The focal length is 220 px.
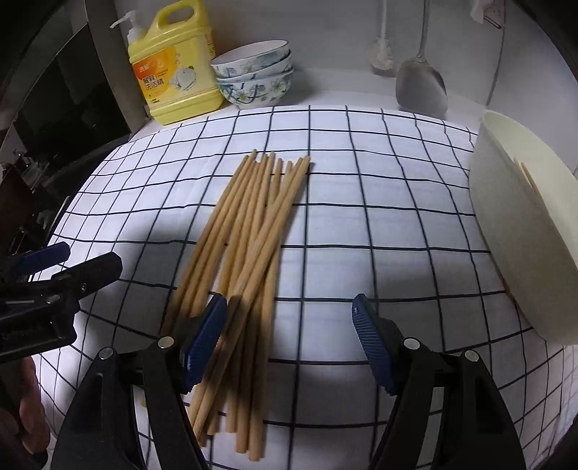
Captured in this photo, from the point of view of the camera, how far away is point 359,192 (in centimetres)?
17.8

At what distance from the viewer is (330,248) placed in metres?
0.153

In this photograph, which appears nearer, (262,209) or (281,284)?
(281,284)

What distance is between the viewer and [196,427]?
9.0cm

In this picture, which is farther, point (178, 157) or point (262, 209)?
point (178, 157)

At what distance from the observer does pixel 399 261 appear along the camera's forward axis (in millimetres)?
143

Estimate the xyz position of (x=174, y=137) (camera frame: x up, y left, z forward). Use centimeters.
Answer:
(15.3, 16.2, 25.4)

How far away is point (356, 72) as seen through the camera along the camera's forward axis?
291 millimetres

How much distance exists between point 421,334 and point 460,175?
0.190 metres

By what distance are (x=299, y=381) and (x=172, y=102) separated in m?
0.403

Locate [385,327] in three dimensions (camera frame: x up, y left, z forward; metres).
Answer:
(-0.034, -0.041, 0.084)

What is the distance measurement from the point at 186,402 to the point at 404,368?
123 millimetres

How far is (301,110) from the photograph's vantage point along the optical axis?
24.3 cm

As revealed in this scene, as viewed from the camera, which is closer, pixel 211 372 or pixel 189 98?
pixel 211 372

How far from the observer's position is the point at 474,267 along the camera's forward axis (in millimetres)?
133

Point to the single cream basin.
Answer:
(513, 224)

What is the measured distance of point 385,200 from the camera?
0.173 meters

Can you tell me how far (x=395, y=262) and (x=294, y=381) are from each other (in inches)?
4.00

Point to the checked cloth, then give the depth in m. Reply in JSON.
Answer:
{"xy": [361, 224], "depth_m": 0.162}
